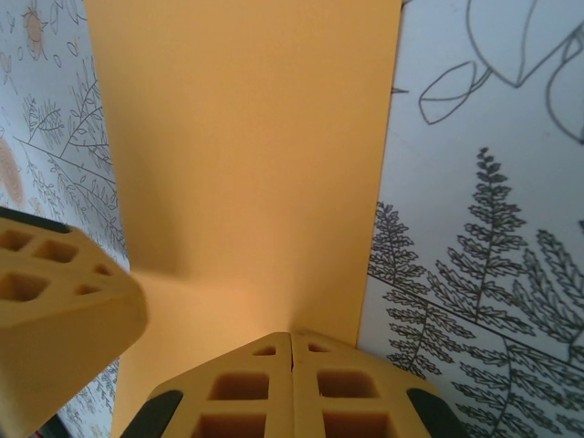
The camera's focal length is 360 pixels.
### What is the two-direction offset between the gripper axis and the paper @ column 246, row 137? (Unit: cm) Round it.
Move 1 cm left and 5 cm up.

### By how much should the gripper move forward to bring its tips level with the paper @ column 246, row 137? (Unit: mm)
Roughly 14 mm.

